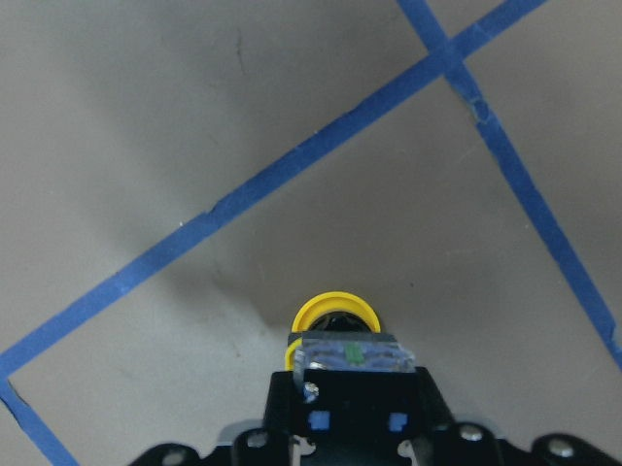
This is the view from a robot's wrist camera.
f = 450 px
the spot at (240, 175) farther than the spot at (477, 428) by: 3 inches.
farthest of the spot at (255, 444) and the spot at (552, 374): The spot at (552, 374).
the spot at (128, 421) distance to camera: 8 inches.
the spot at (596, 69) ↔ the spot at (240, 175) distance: 6 inches.
